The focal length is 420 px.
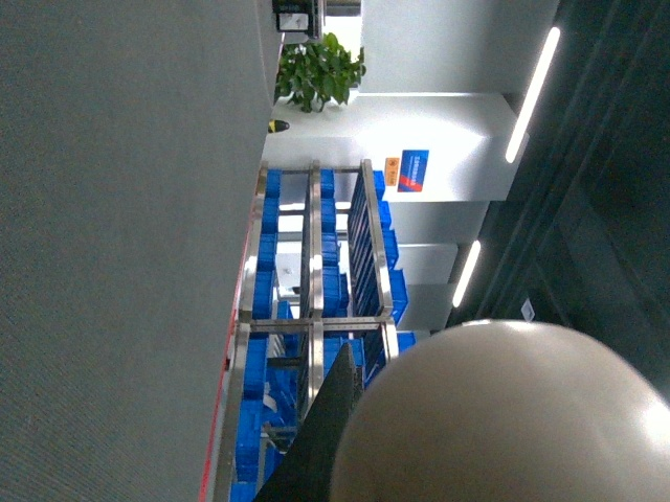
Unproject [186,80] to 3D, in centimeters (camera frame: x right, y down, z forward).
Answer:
(-19.7, -22.3, 51.5)

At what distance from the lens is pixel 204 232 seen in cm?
57.5

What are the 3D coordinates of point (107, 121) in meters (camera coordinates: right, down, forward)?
(-0.183, -0.107, 0.320)

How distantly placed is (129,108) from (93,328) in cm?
19.0

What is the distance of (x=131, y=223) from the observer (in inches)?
13.94

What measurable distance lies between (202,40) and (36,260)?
46.6cm

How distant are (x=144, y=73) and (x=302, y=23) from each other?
1.28 meters

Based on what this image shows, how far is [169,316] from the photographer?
0.43 m

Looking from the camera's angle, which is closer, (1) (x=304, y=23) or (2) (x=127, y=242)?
(2) (x=127, y=242)

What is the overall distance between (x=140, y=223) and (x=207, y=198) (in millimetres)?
226

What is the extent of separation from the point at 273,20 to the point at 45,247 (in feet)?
4.63

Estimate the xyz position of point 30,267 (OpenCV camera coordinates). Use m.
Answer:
(-0.176, 0.004, 0.232)

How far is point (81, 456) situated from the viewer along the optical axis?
27.2cm

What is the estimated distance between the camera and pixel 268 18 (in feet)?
4.10

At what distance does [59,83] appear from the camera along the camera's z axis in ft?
0.86

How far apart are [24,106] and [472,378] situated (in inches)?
10.90

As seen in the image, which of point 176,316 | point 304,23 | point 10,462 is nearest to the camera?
point 10,462

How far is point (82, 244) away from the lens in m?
0.28

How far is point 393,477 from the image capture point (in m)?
0.07

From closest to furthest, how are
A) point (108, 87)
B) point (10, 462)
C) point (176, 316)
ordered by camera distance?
point (10, 462) → point (108, 87) → point (176, 316)

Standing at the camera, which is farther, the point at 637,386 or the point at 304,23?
the point at 304,23

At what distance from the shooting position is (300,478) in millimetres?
71

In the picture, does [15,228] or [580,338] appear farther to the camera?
[15,228]
